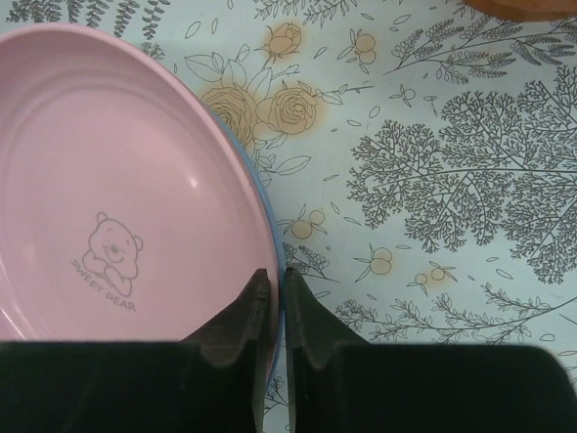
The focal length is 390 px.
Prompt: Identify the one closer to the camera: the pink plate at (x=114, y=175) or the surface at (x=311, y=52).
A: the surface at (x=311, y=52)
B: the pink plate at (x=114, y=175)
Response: B

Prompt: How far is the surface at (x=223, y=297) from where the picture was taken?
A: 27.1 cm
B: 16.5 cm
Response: B

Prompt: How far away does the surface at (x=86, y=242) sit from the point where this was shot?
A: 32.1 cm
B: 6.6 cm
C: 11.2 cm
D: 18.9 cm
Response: D

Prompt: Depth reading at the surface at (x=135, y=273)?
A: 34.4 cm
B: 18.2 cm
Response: B

